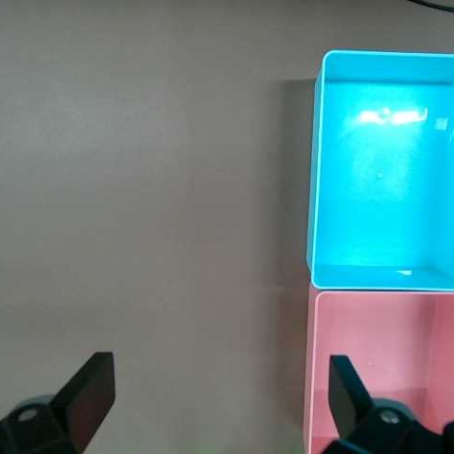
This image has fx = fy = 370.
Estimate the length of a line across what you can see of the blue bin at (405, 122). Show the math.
Physical span ≈ 32.4 cm
Opposite edges: (399, 288), (410, 53)
Span in the image = √((410 - 399)² + (288 - 53)²) = 235 px
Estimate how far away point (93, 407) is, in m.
0.129
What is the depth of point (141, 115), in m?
0.574
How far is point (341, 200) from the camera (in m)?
0.598
